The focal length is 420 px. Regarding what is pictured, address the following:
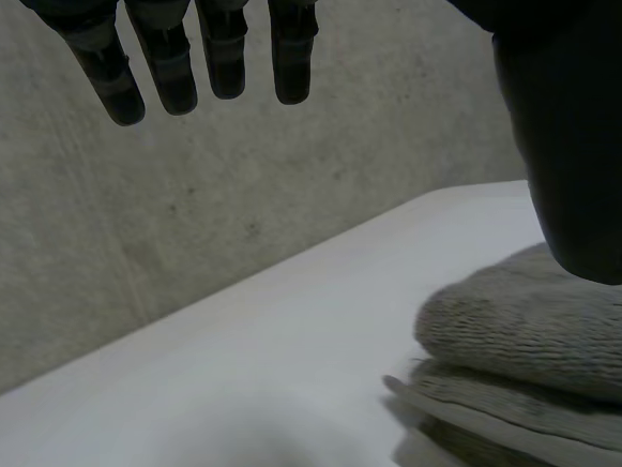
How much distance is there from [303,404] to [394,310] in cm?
14.0

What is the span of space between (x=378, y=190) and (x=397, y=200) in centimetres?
5.5

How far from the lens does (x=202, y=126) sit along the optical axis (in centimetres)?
66.8

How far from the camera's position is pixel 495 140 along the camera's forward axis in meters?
1.051

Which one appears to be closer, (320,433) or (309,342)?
(320,433)

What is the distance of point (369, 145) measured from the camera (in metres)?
0.845

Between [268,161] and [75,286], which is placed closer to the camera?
[75,286]

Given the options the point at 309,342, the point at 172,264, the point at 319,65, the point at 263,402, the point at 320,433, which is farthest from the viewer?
the point at 319,65

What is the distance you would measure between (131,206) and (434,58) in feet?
2.355

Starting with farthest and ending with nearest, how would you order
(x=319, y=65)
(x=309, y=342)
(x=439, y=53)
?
(x=439, y=53), (x=319, y=65), (x=309, y=342)

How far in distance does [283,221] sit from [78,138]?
340mm

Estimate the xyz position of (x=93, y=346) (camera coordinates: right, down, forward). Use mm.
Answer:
(-309, 161, 590)

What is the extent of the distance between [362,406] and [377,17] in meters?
0.806

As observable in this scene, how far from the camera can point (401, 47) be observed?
2.906 feet

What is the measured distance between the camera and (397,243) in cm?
60.5

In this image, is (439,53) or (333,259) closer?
(333,259)

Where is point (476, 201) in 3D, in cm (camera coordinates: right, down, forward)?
(27.1, -5.2, 68.8)

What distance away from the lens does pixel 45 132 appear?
1.826ft

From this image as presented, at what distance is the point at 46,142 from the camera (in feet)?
1.829

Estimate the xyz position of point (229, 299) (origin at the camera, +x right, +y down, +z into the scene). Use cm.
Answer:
(-11.9, 9.6, 61.3)

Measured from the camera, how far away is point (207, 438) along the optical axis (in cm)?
29.1

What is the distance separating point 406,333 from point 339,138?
20.99 inches

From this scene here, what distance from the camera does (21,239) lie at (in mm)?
544
